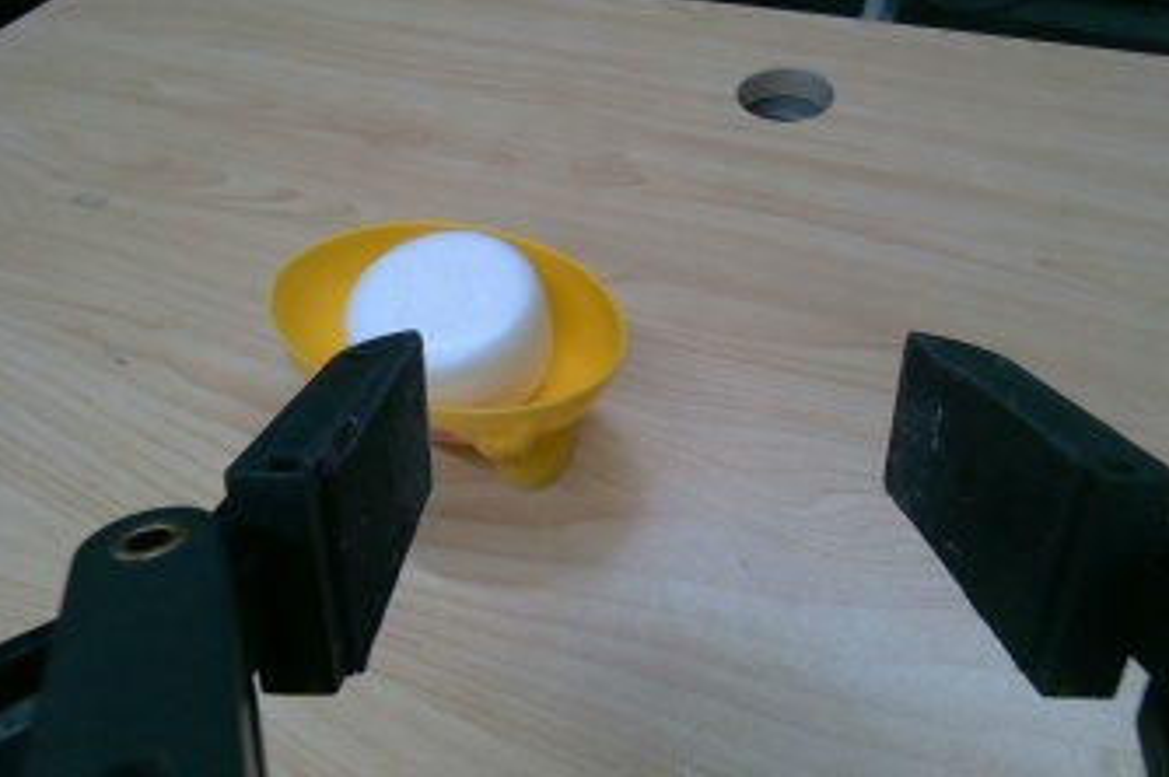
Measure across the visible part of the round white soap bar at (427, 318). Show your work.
Physical size ≈ 6.3 cm
Endpoints: (344, 318), (547, 318)
Size in the image = 547 − 344 = 203 px
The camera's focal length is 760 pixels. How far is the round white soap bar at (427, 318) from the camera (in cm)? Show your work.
Depth = focal length × physical size / size in the image = 760 × 6.3 / 203 = 23.6 cm
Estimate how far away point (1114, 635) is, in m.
0.071
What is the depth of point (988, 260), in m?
0.311
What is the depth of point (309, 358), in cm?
24.3
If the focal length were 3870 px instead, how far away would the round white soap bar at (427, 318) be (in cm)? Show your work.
Depth = focal length × physical size / size in the image = 3870 × 6.3 / 203 = 120.1 cm
